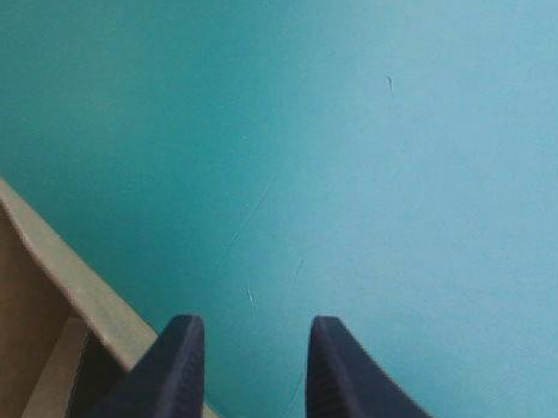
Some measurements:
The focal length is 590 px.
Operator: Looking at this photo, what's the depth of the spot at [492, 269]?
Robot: about 32.3 centimetres
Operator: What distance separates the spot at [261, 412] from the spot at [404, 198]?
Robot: about 14.3 centimetres
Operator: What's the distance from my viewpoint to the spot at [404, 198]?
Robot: about 34.2 centimetres
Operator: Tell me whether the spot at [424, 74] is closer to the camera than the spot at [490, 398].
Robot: no
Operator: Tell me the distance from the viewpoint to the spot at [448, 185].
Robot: about 34.0 centimetres
